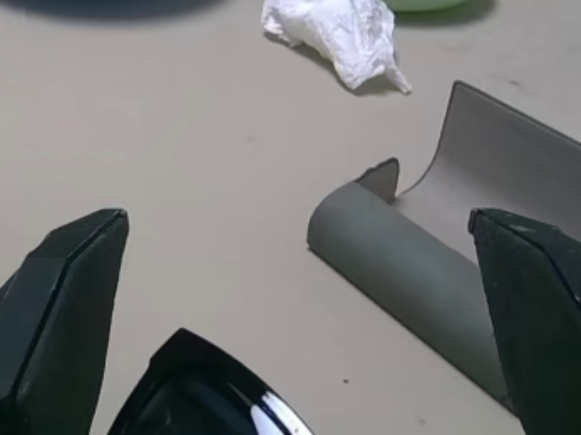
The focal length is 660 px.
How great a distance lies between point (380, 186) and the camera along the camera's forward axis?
11.20 inches

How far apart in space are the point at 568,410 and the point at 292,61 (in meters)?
0.32

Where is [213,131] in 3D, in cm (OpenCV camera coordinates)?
(-3.8, -4.2, 32.0)

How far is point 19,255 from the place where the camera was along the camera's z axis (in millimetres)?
236

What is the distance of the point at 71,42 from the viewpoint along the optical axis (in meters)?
0.36

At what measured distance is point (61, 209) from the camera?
0.846 ft

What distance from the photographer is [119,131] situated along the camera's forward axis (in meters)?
0.31

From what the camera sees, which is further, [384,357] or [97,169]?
[97,169]

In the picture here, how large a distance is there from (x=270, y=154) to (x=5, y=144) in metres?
0.12

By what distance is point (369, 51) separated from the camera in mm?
373

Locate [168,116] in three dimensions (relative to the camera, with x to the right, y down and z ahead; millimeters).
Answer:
(-61, -50, 324)

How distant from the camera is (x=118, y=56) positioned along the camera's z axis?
1.183ft

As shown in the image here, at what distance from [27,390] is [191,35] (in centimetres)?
34.4

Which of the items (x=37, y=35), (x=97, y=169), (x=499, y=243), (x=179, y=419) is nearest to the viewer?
(x=499, y=243)

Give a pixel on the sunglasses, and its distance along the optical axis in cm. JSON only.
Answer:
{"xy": [205, 402], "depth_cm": 19.3}

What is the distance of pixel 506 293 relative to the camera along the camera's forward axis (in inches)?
4.49

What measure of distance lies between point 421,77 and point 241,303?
0.22 meters

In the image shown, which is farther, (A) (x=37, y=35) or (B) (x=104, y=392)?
(A) (x=37, y=35)
